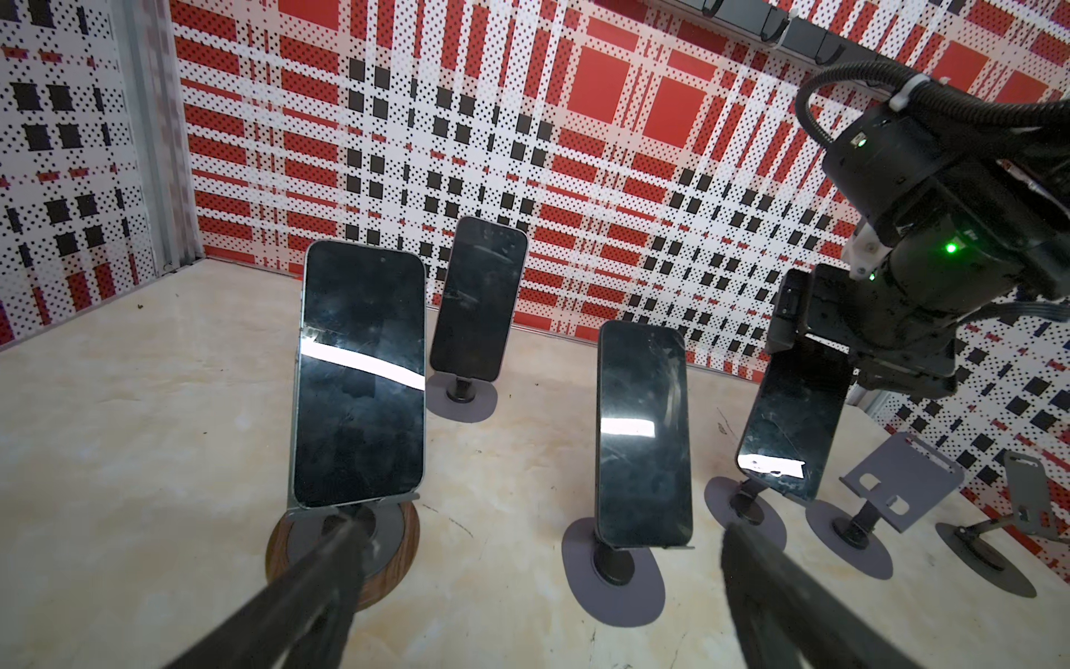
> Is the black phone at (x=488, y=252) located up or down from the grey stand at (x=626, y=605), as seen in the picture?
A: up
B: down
A
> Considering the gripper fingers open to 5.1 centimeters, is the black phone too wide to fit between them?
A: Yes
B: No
A
